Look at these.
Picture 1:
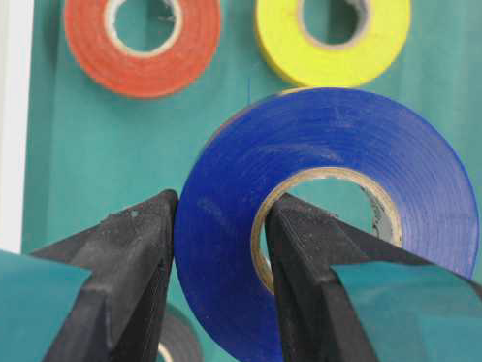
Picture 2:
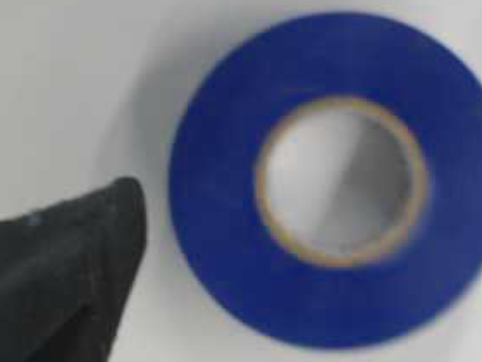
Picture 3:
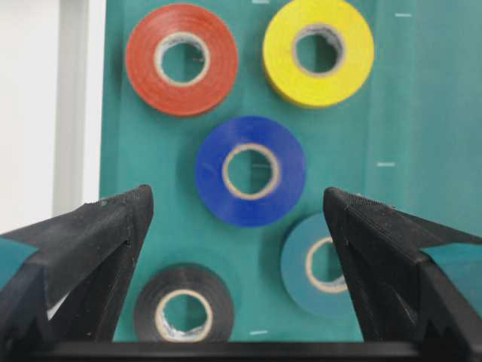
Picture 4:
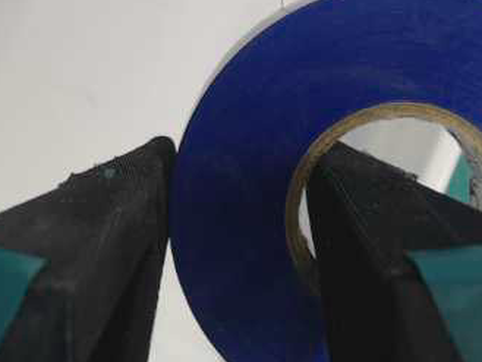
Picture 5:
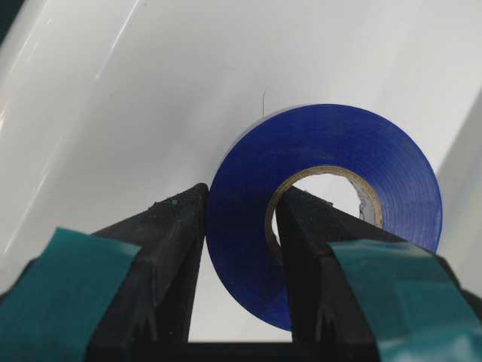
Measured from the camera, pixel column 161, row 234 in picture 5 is 101 mm away.
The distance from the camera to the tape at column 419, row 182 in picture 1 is 136 mm.
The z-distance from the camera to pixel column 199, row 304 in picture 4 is 144 mm.
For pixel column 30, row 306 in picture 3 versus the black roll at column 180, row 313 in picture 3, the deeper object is the black roll at column 180, row 313 in picture 3.
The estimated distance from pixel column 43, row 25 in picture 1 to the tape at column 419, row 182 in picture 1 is 241 mm.
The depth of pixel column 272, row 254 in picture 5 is 135 mm.
